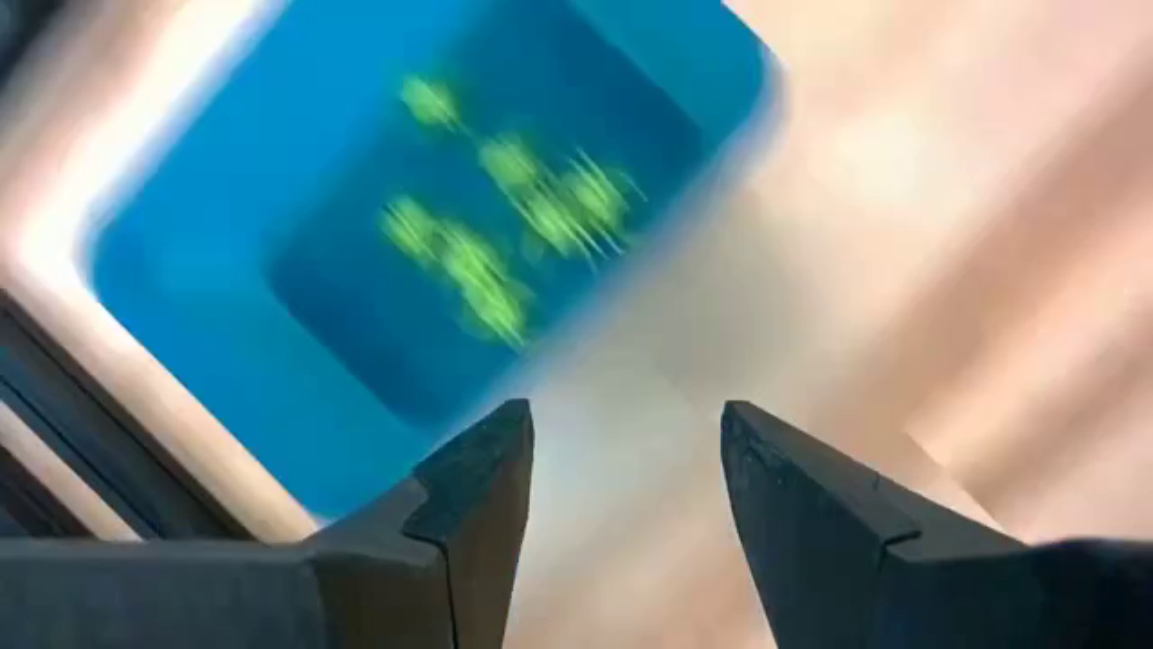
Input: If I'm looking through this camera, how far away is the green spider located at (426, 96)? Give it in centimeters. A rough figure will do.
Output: About 23 centimeters.
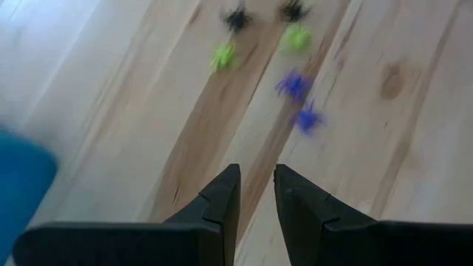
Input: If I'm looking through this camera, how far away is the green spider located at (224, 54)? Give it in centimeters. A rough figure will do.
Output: About 22 centimeters.
